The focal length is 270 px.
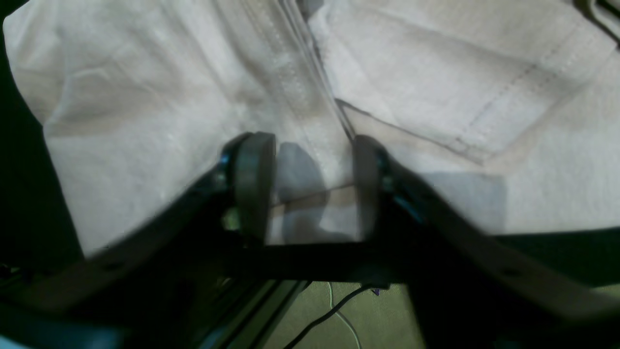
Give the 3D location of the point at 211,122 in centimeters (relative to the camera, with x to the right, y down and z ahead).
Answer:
(-4.9, -2.6, 13.2)

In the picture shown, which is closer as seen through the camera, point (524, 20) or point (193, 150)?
point (524, 20)

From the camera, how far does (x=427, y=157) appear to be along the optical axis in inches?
4.36

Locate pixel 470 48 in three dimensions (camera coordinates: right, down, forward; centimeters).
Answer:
(5.5, -4.4, 9.2)

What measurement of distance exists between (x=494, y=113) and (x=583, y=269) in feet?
0.23

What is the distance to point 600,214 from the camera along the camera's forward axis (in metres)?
0.10

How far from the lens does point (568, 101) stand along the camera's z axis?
9.1 centimetres

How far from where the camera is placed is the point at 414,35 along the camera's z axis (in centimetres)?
9.4

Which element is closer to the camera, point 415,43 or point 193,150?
point 415,43

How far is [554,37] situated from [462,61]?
0.03 metres

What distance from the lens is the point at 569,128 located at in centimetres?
9.3

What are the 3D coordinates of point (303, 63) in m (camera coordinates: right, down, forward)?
(-0.003, -0.044, 0.104)

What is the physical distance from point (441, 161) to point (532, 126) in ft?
0.11

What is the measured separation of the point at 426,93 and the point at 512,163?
42 mm

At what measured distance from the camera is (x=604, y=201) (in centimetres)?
9.3

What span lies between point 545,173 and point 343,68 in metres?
0.09

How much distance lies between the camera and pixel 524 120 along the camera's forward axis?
3.77 inches

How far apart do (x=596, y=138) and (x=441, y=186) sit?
0.170 feet

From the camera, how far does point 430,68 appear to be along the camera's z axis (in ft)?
0.32

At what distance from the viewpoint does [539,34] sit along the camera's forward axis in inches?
3.34

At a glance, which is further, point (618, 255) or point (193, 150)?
point (193, 150)
